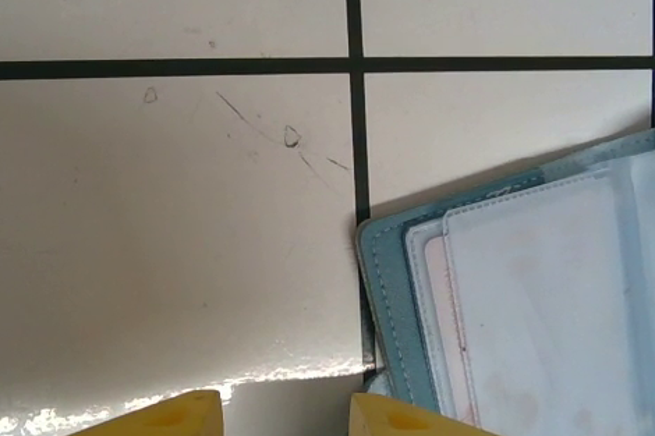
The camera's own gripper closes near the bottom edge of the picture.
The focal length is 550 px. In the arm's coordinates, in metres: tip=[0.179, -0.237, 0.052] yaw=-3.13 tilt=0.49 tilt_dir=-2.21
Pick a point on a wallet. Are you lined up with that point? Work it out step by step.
Wallet: at (549, 301)
Spot straight below the gripper: (229, 342)
Offset right in the image ≈ 0.091 m
Offset up in the image ≈ 0.006 m
Image right, in the arm's axes = (cos(yaw), sin(yaw)) = (cos(-3.13), sin(-3.13)) = (-1.000, -0.012)
Image up, in the arm's axes = (-sin(yaw), cos(yaw)) = (0.012, -1.000)
Move = offset right × image right + offset up × image up = 0.091 × (-1.000, -0.012) + 0.006 × (0.012, -1.000) = (-0.091, -0.007) m
Target = tip + move = (0.179, -0.237) + (-0.091, -0.007) = (0.088, -0.244) m
Length of the move = √((-0.091)² + (-0.007)²) = 0.091 m
Lined up (within 0.02 m)? 0.091 ≥ 0.02, so no
